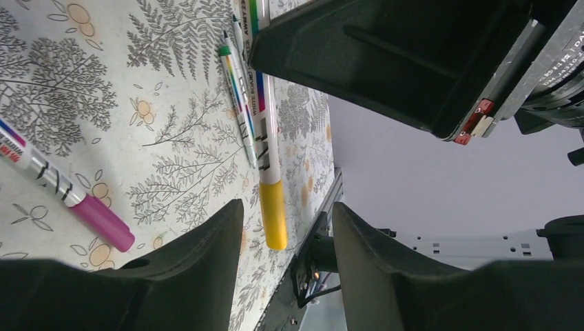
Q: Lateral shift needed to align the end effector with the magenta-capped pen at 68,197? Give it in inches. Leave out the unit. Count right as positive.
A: -4.3
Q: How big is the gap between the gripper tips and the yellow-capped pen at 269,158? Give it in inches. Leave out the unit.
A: 1.3
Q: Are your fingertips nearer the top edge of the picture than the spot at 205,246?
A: yes
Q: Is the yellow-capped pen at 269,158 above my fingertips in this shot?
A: yes
